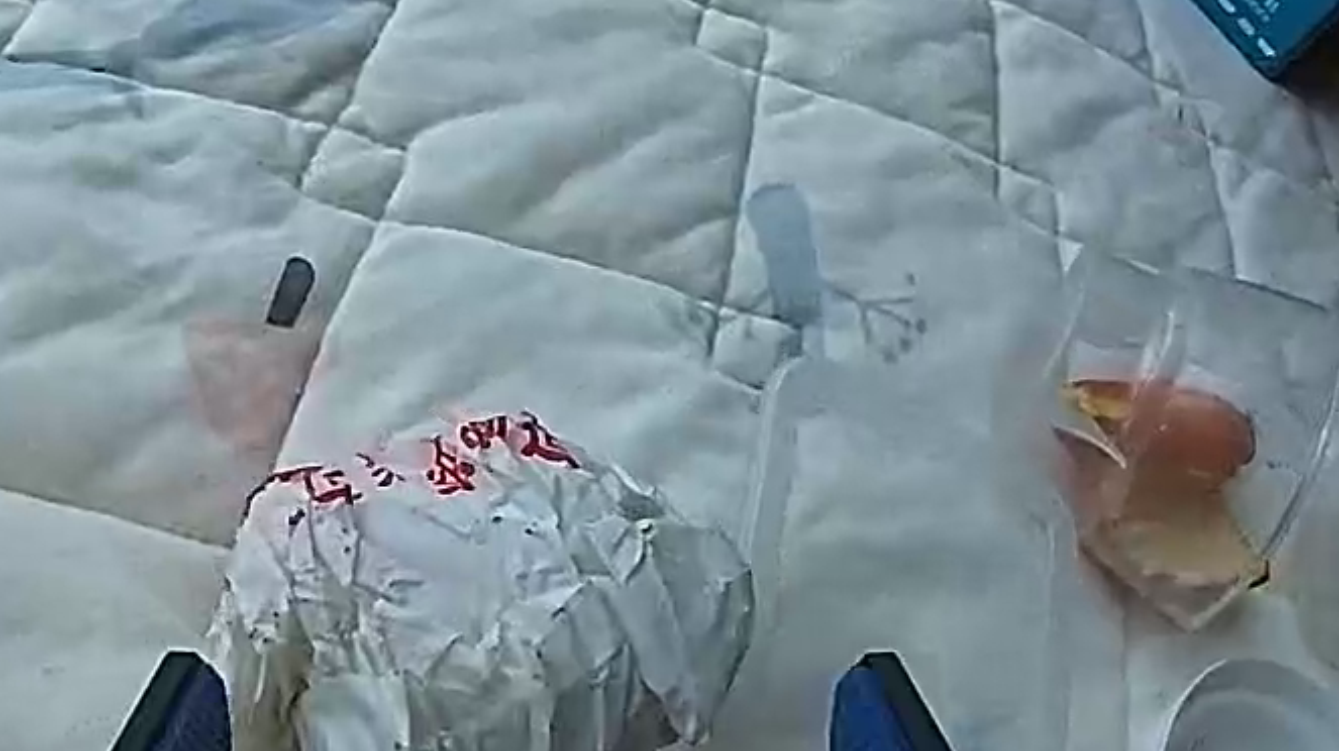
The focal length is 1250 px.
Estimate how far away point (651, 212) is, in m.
0.23
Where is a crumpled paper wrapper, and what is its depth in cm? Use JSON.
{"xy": [497, 679], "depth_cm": 11.8}
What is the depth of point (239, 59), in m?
0.21
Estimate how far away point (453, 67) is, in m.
0.23
